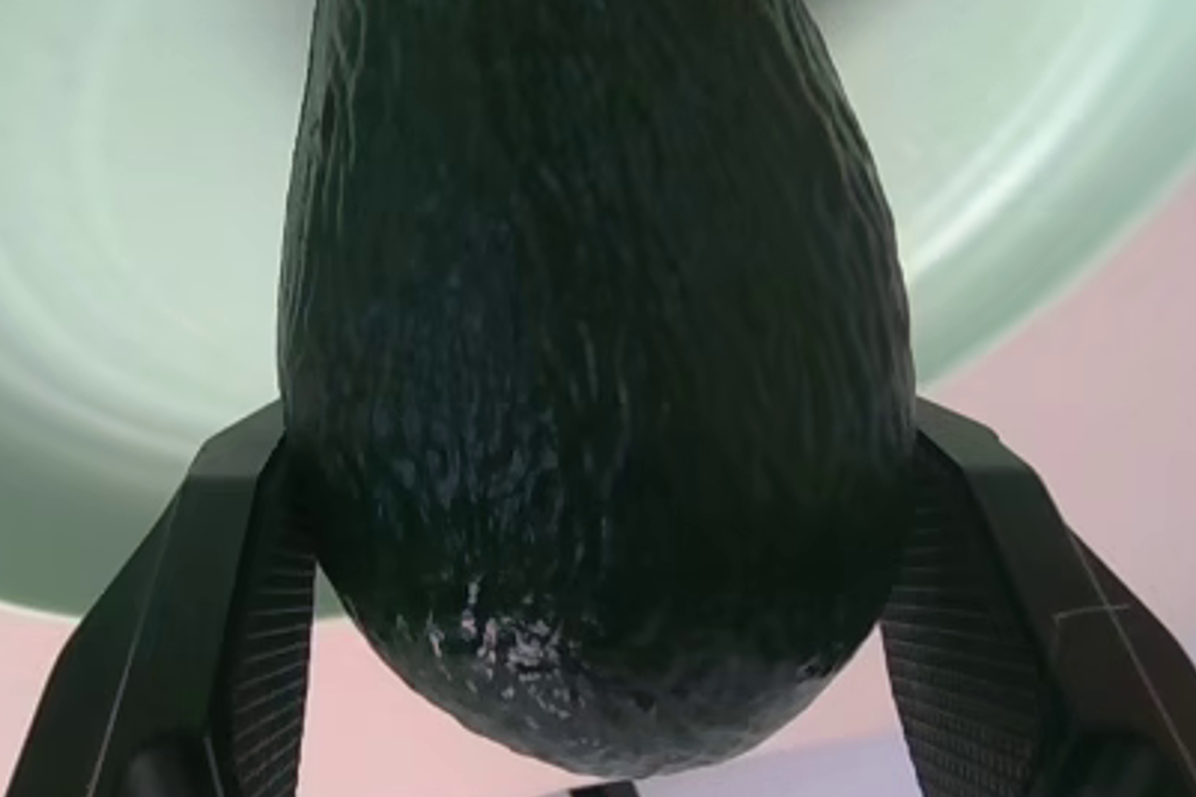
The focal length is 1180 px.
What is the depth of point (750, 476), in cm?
8.9
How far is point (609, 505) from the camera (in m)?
0.089
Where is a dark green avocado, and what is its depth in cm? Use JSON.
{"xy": [600, 368], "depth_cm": 8.8}
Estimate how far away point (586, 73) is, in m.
0.089
